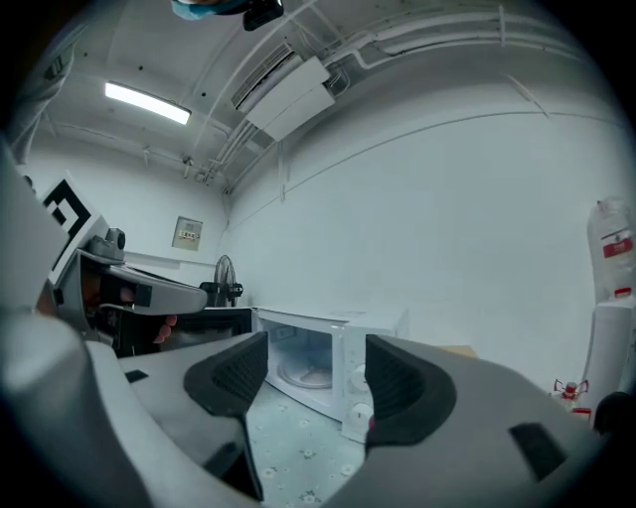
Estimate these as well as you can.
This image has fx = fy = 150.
Checking: how far is point (311, 134) from my camera right now?
A: 2.8 meters
B: 1.5 meters
C: 5.0 meters
D: 0.8 meters
Answer:
B
Would point (401, 163) be farther from the viewpoint than point (264, 199)?
A: No
B: Yes
Answer:
A
distance point (311, 134) and point (223, 299)
A: 2.2 meters
B: 3.5 meters
C: 0.8 meters
D: 1.4 meters
Answer:
A
Now find how far point (264, 199) is from point (236, 187).
A: 0.3 meters
B: 0.5 meters
C: 0.8 meters
D: 1.2 meters
Answer:
D
